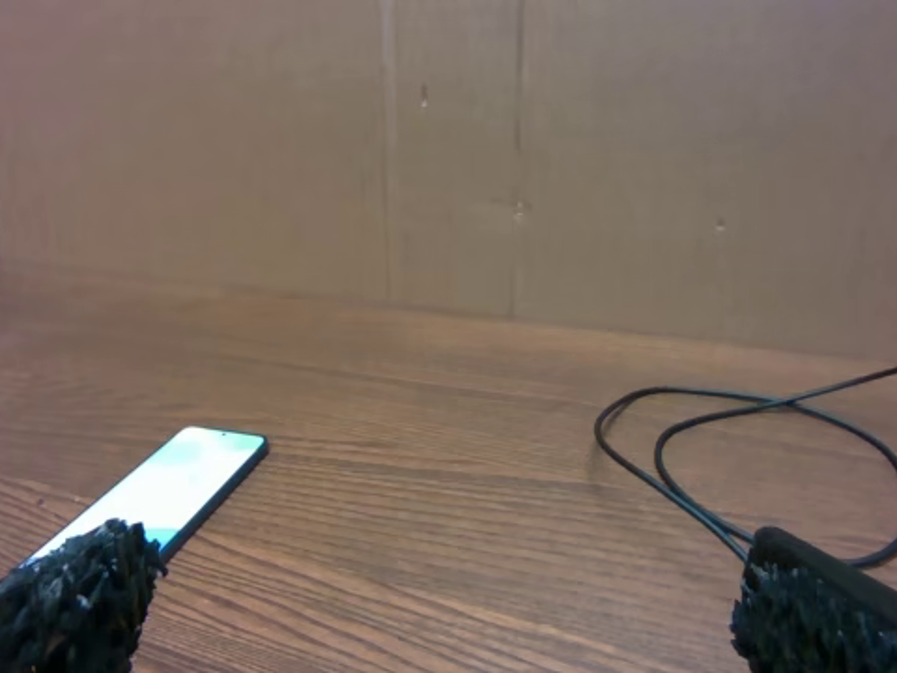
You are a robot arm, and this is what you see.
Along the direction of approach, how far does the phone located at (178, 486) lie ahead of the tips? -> 24.8 centimetres.
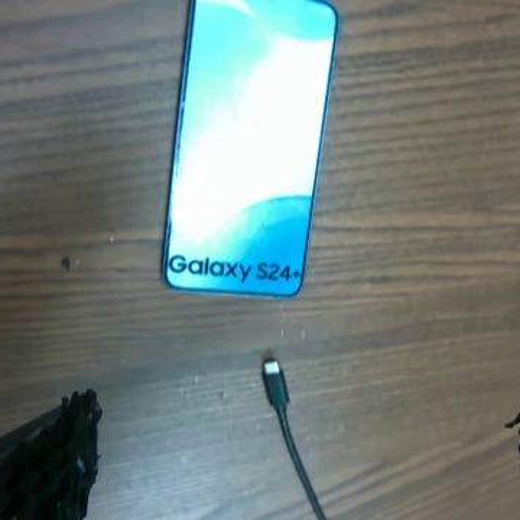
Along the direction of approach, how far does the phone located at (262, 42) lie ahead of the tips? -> 18.7 centimetres.
